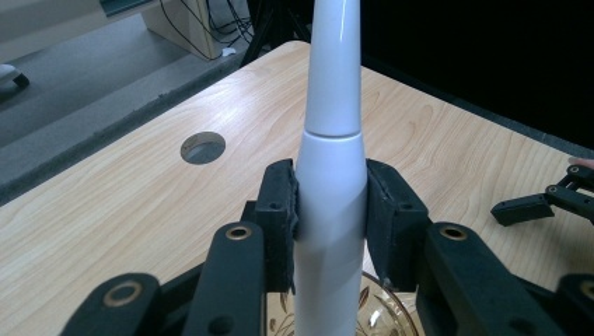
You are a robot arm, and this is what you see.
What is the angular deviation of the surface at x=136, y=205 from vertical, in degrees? 90 degrees
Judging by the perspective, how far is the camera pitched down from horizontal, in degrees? 51 degrees
